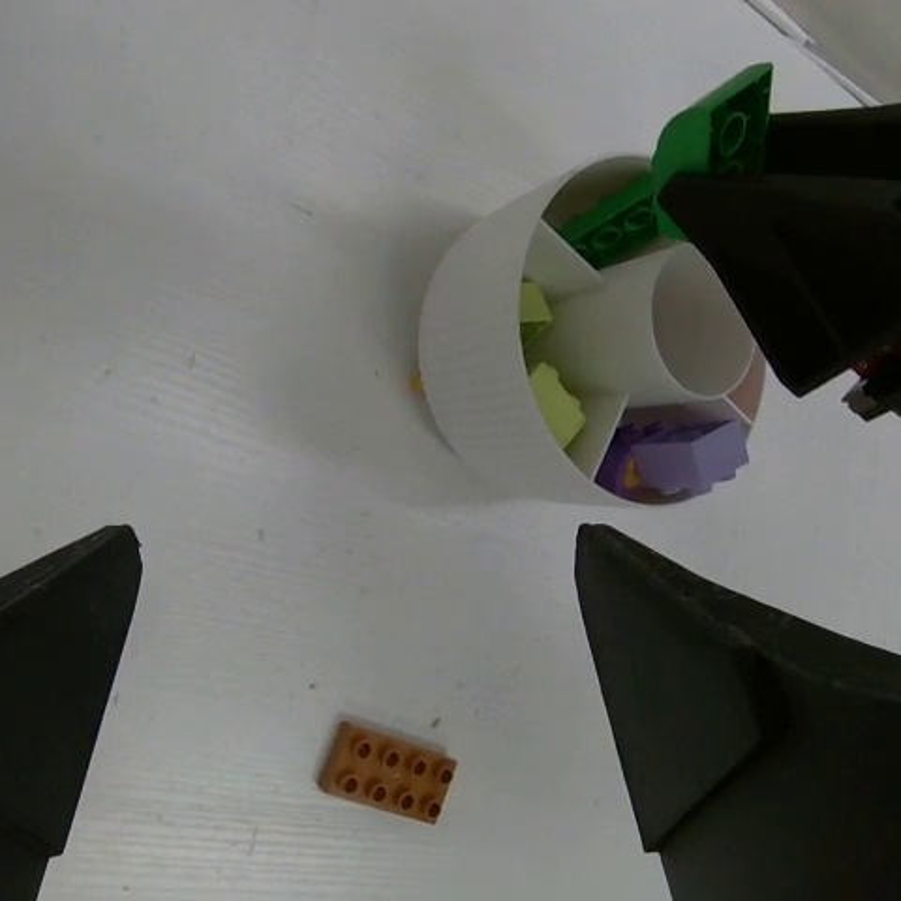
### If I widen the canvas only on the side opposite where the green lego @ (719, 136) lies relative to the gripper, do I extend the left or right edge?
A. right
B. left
B

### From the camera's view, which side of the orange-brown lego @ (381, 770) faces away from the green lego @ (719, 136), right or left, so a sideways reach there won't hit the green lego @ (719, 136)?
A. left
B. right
A

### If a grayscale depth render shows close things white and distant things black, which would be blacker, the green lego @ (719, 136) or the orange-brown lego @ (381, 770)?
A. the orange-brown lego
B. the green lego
A

